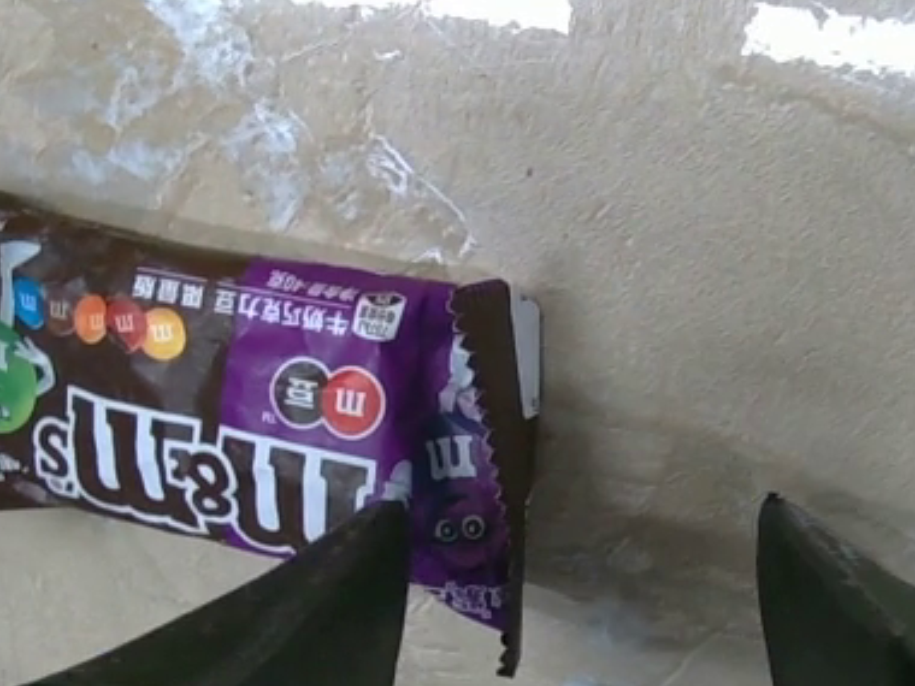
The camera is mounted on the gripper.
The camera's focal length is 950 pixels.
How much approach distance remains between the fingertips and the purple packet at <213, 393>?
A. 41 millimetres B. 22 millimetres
B
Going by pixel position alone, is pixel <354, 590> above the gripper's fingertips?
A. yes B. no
B
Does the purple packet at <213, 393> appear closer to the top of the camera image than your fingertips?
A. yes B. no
A
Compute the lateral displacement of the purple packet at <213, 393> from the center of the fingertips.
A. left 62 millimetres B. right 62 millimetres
A
